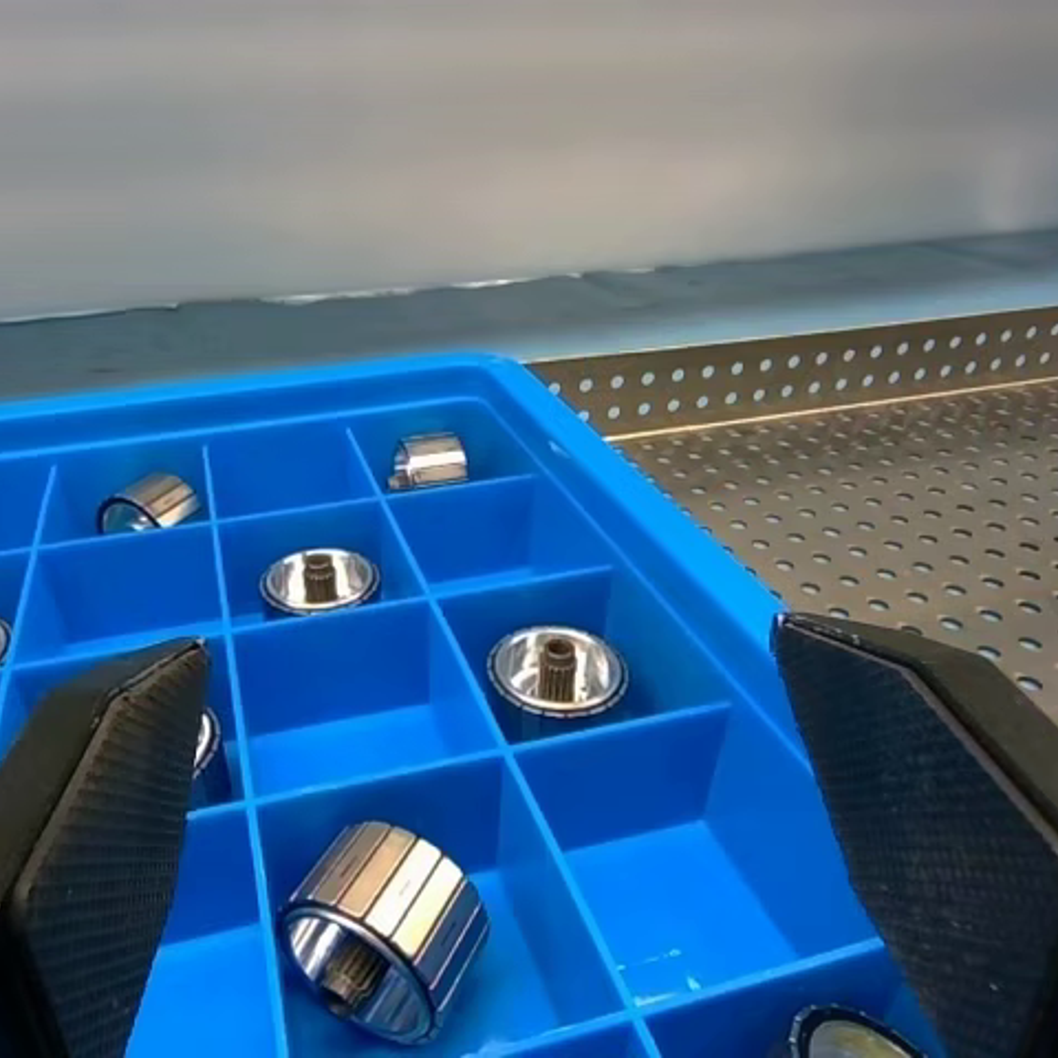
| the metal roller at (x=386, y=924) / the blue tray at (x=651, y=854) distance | 8.4 cm |
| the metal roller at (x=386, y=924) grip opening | 3.7 cm |
